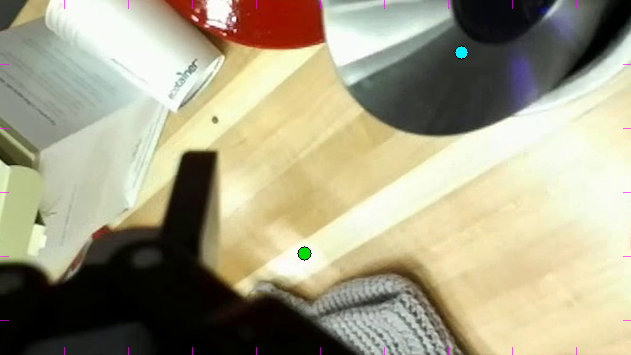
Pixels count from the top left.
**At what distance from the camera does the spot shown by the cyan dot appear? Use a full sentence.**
The depth of the spot shown by the cyan dot is 0.204 m.

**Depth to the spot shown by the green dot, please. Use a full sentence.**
The depth at the spot shown by the green dot is 0.625 m.

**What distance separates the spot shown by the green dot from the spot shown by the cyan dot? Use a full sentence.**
Taking depth into account, the spot shown by the green dot and the spot shown by the cyan dot are 0.434 m apart.

